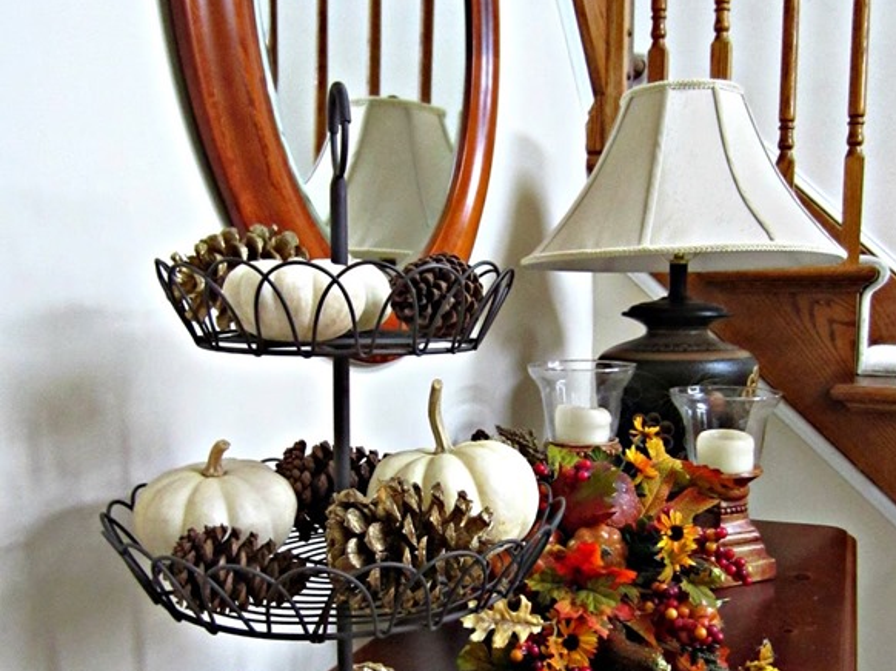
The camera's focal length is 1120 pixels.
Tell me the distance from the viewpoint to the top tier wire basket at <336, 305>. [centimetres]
Depth: 68.4 cm.
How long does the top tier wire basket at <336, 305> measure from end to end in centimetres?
Probably 20.4 cm.
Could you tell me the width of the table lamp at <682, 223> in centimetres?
That'd be about 36.5 cm.
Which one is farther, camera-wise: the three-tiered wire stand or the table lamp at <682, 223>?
The table lamp is further away.
